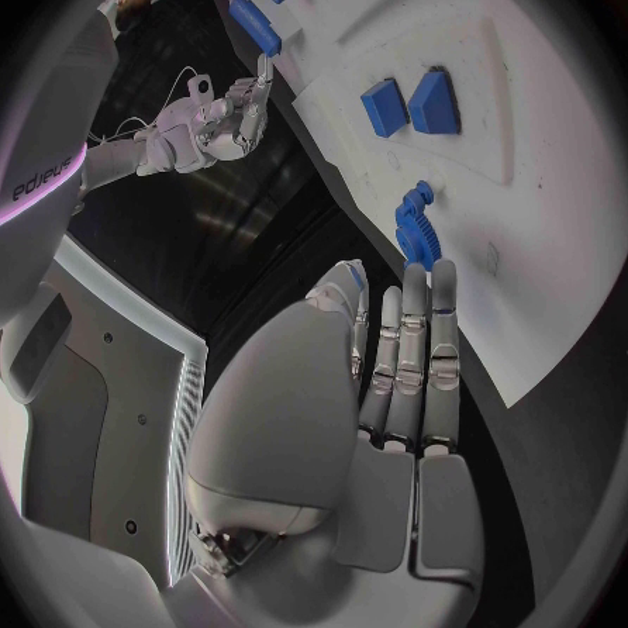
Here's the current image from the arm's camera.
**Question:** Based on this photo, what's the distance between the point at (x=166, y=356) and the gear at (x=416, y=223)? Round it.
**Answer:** Approx. 154 cm.

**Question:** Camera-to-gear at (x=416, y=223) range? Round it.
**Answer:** Approx. 14 cm.

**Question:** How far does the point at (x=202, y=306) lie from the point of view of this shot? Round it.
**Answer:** Approx. 133 cm.

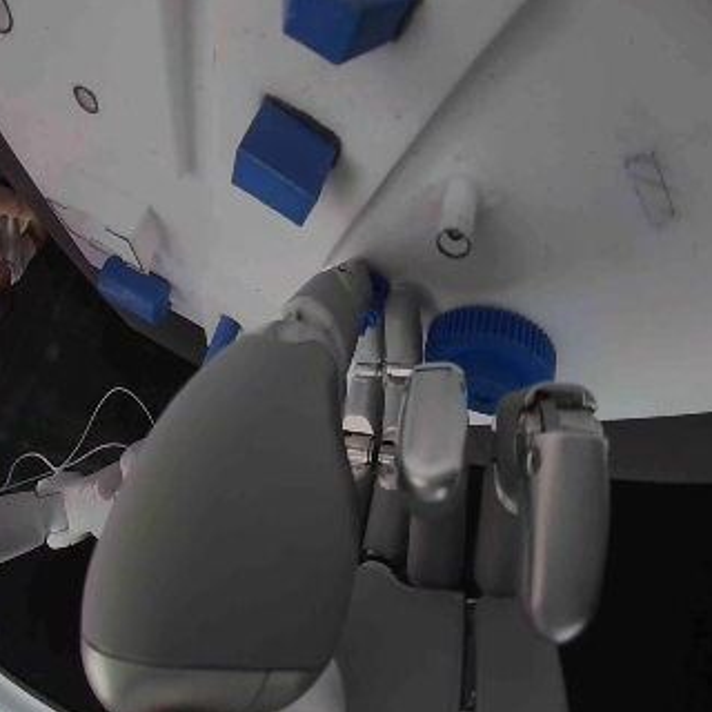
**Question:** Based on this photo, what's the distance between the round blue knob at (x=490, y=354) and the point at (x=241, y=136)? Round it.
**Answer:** Approx. 11 cm.

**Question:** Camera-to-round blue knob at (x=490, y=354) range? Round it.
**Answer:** Approx. 12 cm.

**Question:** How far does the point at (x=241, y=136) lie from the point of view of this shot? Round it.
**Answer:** Approx. 7 cm.

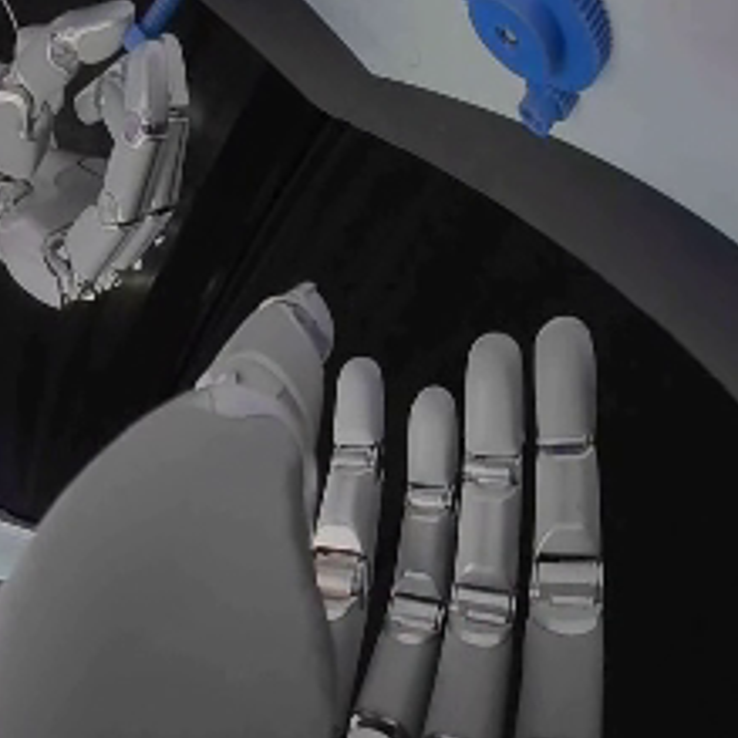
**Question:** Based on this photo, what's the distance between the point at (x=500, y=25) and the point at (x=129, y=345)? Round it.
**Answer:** Approx. 120 cm.

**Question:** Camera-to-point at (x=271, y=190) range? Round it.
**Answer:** Approx. 113 cm.

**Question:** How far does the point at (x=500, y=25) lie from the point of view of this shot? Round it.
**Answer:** Approx. 15 cm.

